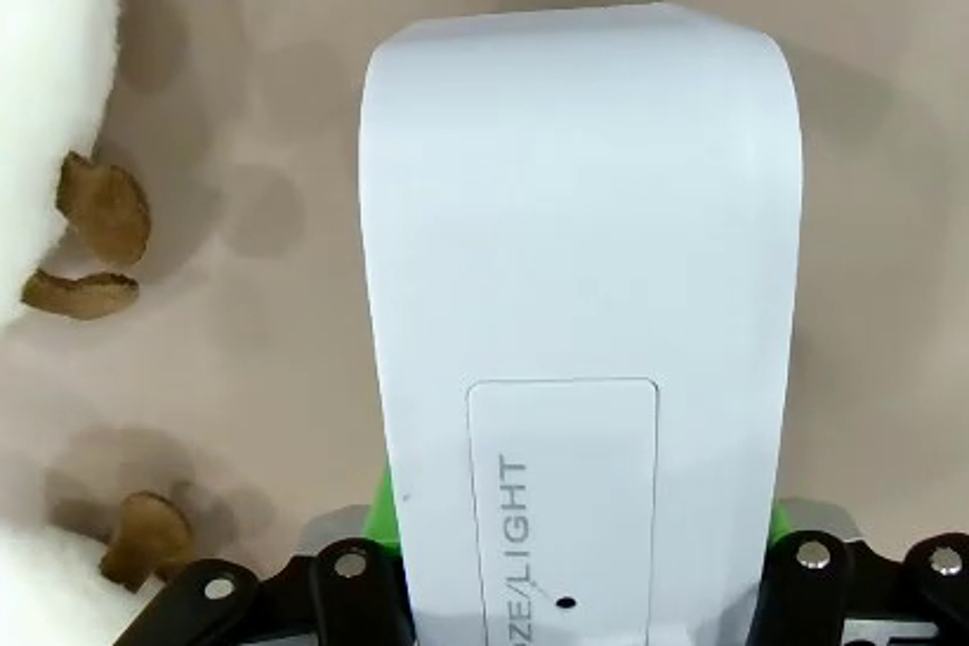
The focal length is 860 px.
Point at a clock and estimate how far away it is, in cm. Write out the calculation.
Position in the image: (581, 347)
Edges: (380, 389), (789, 365)
Span in the image = √((789 − 380)² + (389 − 365)²) = 410 px
Real span ≈ 4.4 cm
Distance = focal length × real span ÷ span in the image = 860 × 4.4 ÷ 410 = 9.2 cm
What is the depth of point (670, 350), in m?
0.09
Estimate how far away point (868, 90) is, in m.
0.15
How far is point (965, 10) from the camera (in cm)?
14.6
